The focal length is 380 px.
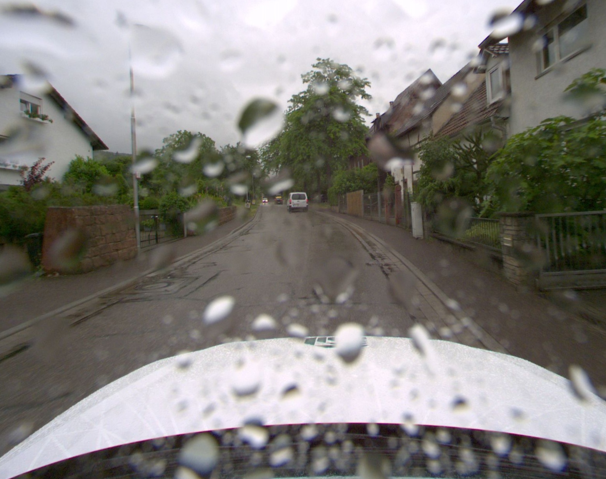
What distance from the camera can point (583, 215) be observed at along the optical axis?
17.5ft

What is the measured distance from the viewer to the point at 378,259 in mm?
8547

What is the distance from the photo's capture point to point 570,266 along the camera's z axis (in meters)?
5.16

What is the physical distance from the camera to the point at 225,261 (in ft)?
30.6

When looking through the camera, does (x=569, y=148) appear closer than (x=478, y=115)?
Yes

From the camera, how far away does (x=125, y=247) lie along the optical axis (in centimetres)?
1035

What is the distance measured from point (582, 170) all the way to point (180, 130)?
7441 cm

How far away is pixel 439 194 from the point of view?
9.62m

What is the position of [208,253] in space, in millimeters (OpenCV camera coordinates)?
(-2596, 348, 10891)

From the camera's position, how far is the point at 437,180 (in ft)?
33.1

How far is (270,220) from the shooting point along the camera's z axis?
24.1 meters

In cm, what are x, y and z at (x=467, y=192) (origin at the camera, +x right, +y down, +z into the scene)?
(439, -124, 969)

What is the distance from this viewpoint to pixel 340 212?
96.1 ft

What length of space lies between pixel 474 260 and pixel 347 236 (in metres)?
6.28

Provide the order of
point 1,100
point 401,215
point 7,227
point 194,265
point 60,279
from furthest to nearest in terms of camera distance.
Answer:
point 1,100 > point 401,215 > point 7,227 > point 194,265 > point 60,279

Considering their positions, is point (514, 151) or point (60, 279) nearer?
point (514, 151)

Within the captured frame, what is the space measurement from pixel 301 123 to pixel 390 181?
20235 millimetres

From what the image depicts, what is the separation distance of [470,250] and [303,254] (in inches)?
153

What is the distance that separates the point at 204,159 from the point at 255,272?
30.1 metres

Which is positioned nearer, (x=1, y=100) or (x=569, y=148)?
(x=569, y=148)

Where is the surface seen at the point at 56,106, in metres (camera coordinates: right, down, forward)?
(-13.71, -7.39, 21.42)

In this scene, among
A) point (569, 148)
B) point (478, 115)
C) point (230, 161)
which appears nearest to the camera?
point (569, 148)

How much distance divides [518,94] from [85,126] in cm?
2351
